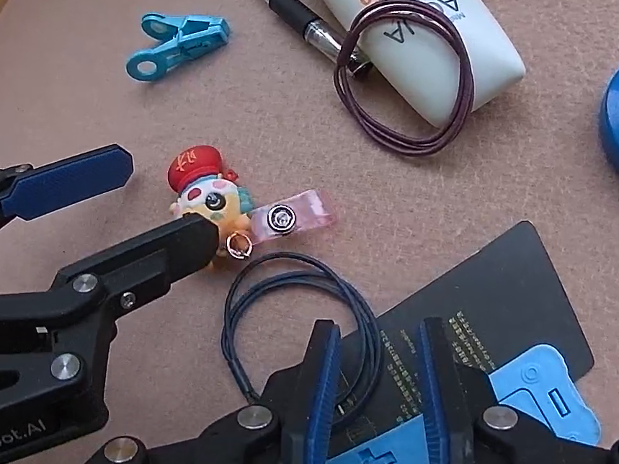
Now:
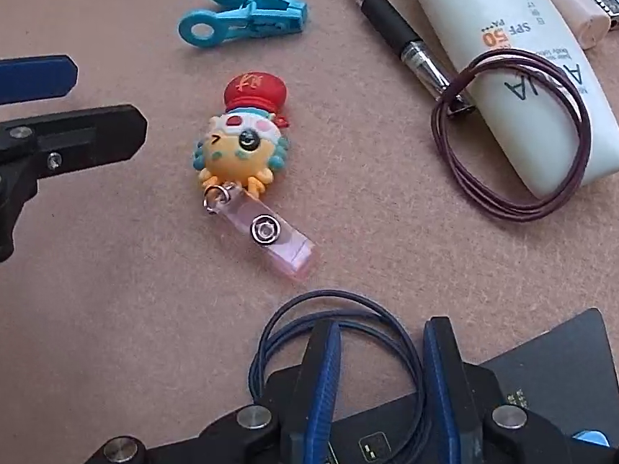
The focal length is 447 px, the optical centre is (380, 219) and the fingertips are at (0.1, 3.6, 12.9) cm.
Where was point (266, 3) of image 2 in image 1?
[192, 28]
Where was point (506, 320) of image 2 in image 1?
[433, 249]
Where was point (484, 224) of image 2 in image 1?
[399, 165]
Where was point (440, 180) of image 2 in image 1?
[355, 136]
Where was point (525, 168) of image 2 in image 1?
[420, 104]
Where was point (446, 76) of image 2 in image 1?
[340, 42]
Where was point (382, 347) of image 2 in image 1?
[327, 296]
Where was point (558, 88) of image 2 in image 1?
[430, 22]
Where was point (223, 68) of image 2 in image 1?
[171, 94]
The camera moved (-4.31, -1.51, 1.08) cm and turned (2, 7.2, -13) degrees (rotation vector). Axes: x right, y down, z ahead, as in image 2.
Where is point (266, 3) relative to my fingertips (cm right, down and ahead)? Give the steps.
Match in image 1: (192, 28)
Lens distortion: too large to triangulate
Depth by eye ≈ 16.6 cm
Right of the camera ≈ -4.7 cm
Down from the camera ≈ -9.0 cm
From the fingertips = (right, down, depth) - fingertips = (-4.7, -9.0, 16.6) - (0.1, 3.6, 12.9) = (-4.8, -12.6, 3.7) cm
Between the fingers? no
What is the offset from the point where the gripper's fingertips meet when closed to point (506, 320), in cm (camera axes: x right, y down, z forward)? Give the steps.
Match in image 1: (433, 249)
Lens distortion: small
Corrected for the turn = (433, 249) rotated by (-2, -7.2, 13) degrees = (367, 269)
Disparity in x = 367 - 506 = -139 px
Pixels from centre = 367 - 380 = -13 px
Depth = (focal length × move right - pixels from centre × move ahead) / disparity = (447 × (-4.31) - (-13) × 1.08) / (-139) = (-1926.57 - (-14.04)) / (-139) = -1912.53 / (-139) = 13.8 cm
Right of the camera ≈ 4.0 cm
Down from the camera ≈ 3.3 cm
From the fingertips = (right, down, depth) - fingertips = (4.0, 3.3, 13.8) - (0.1, 3.6, 12.9) = (3.9, -0.3, 0.9) cm
Between the fingers? maybe
